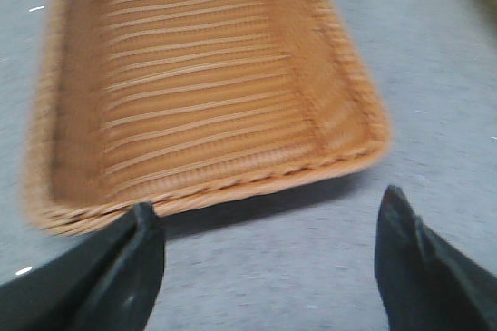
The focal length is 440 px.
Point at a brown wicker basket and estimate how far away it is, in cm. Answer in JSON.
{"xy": [204, 81], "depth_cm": 41.2}
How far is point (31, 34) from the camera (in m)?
0.470
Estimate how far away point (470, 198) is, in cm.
35.2
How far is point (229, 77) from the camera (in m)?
0.415
